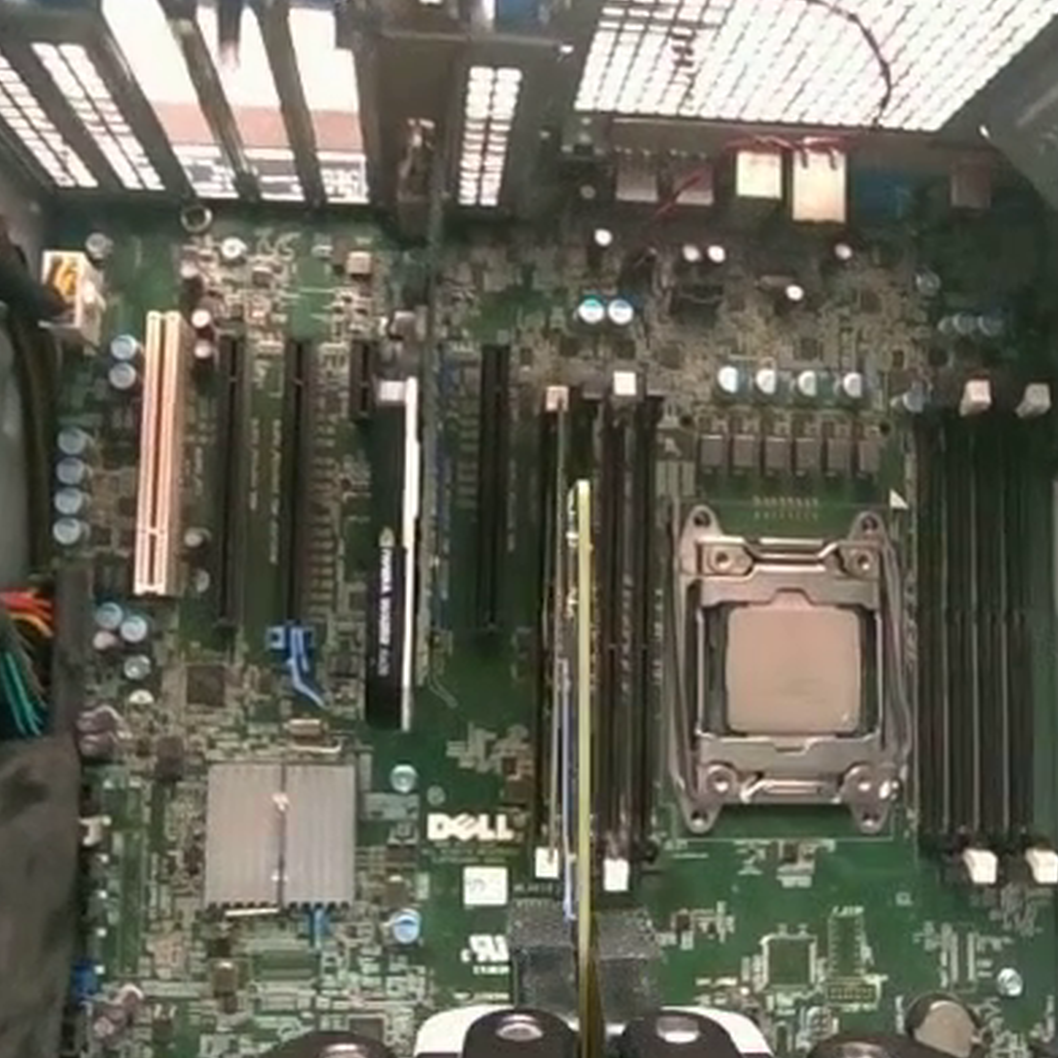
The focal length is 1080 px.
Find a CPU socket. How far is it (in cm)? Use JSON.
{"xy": [788, 688], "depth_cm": 33.7}
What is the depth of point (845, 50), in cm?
27.6
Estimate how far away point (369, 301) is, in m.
0.343
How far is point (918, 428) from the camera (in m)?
0.353
